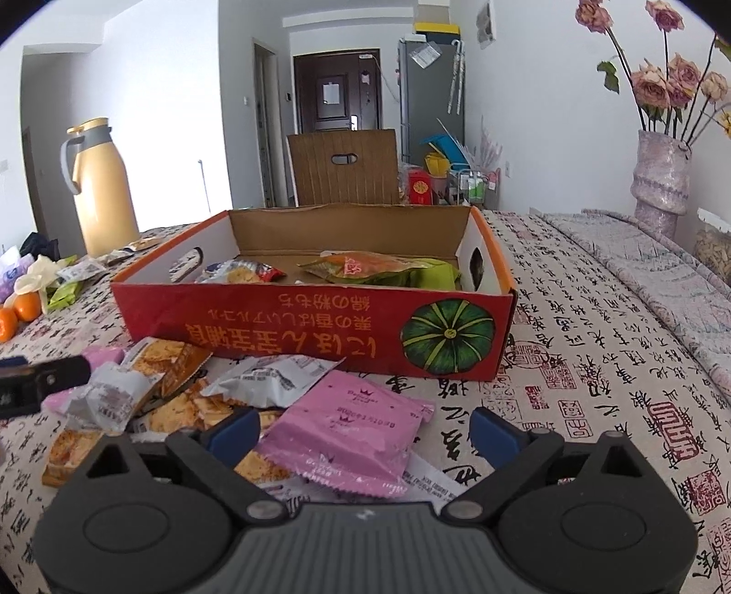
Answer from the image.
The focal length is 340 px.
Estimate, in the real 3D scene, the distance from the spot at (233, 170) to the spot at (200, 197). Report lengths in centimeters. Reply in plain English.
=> Taking depth into account, the spot at (233, 170) and the spot at (200, 197) are 35.9 centimeters apart.
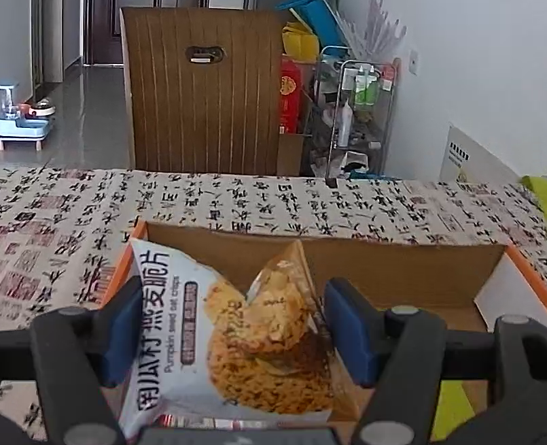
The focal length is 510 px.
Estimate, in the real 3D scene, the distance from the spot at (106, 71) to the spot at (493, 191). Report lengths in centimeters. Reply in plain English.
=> Taking depth into account, the spot at (106, 71) and the spot at (493, 191) are 394.3 centimeters apart.
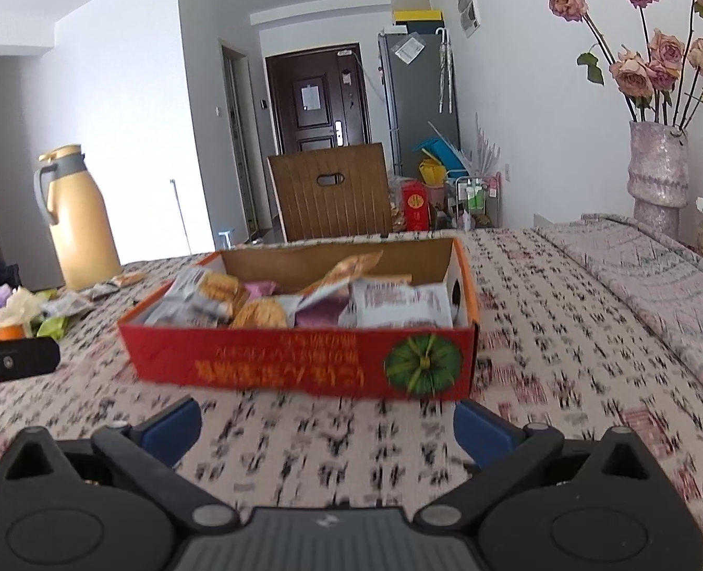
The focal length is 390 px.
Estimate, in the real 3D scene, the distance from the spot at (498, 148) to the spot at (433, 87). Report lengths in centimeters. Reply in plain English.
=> Taking depth into account, the spot at (498, 148) and the spot at (433, 87) are 115.1 centimeters apart.
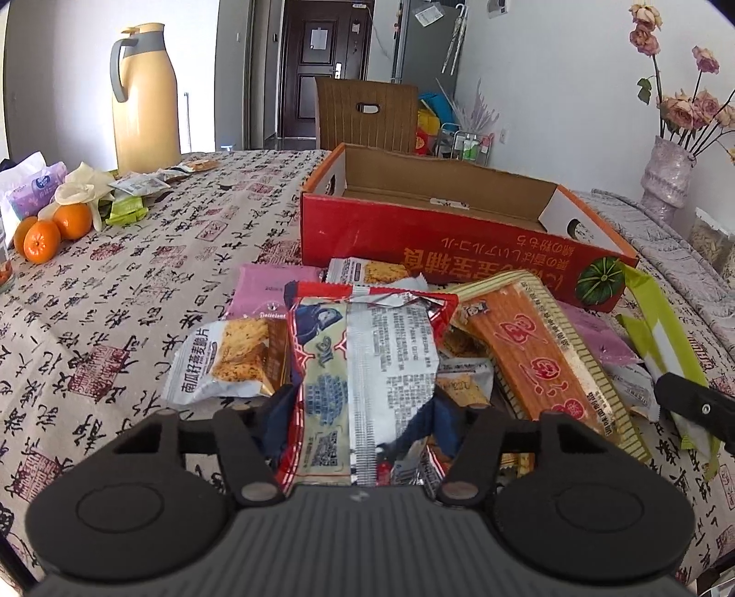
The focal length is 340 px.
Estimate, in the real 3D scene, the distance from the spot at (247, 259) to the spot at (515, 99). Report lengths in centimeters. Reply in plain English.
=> Taking depth into account, the spot at (247, 259) and the spot at (515, 99) are 186.9 centimeters apart.
